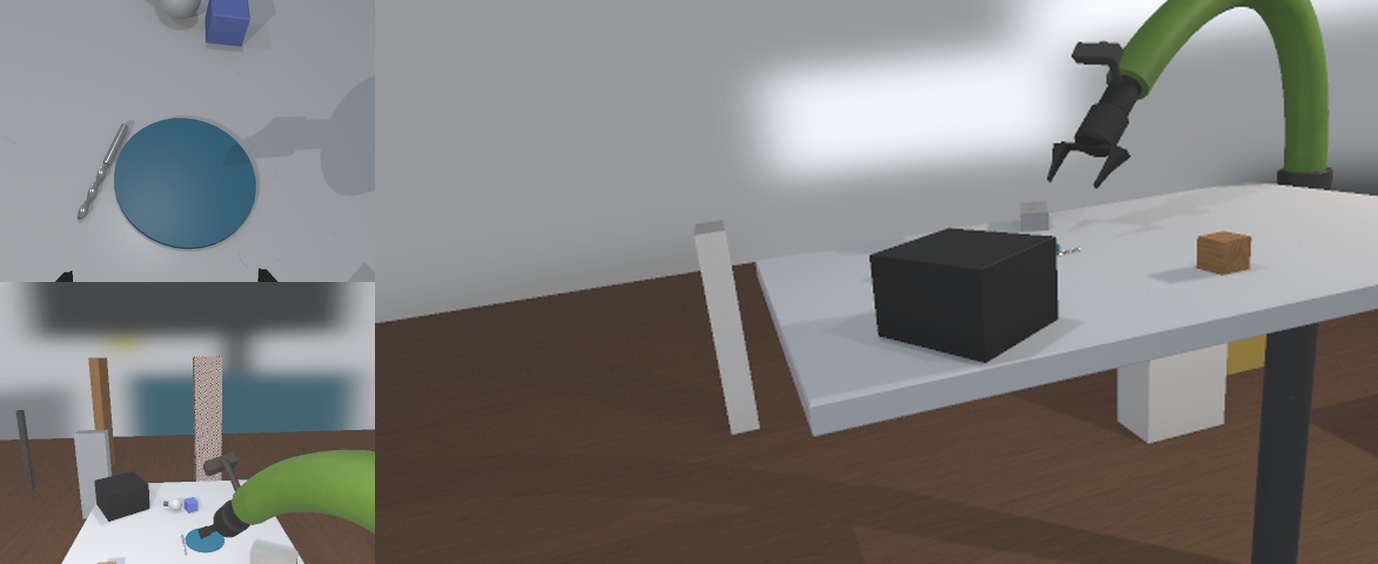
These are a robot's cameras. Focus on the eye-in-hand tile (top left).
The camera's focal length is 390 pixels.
Question: what is distance of the coaster at (184, 183) to the camera
No need to be exact. Tell me briefly.
Answer: 278 millimeters.

Question: Compute the depth of point (320, 85) in camera coordinates. No need to be exact. Tell me briefly.
Answer: Around 354 millimeters.

Question: Estimate how far the cube at (227, 18) lies from the coaster at (184, 183) in the physical scene. No need to be exact. Tell me briefly.
Answer: Estimated: 154 millimeters.

Question: please estimate depth for the cube at (227, 18)
No need to be exact. Tell me briefly.
Answer: Close to 338 millimeters.

Question: What's the camera's distance to point (126, 164)? No need to be exact. Tell me briefly.
Answer: I'd say 280 millimeters.

